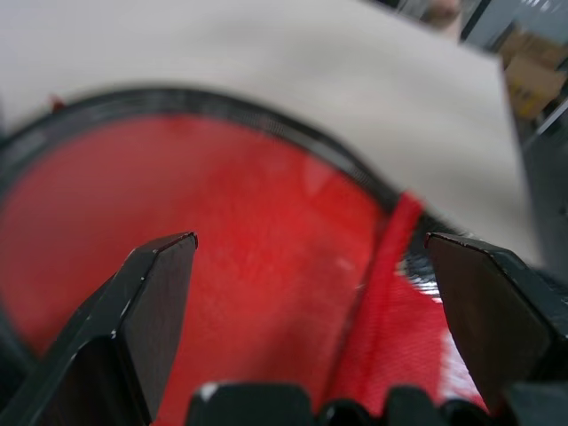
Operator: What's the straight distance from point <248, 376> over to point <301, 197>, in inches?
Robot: Around 3.9 in.
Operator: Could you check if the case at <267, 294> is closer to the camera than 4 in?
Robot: No.
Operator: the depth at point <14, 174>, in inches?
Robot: The camera is 5.8 in from point <14, 174>.
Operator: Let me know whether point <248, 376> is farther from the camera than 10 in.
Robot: No.
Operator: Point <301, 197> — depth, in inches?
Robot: 7.7 in or so.
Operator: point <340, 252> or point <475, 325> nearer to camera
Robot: Closer: point <475, 325>
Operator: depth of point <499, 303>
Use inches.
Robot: 2.7 in, roughly.
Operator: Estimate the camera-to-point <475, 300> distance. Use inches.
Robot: The depth is 3.0 in.
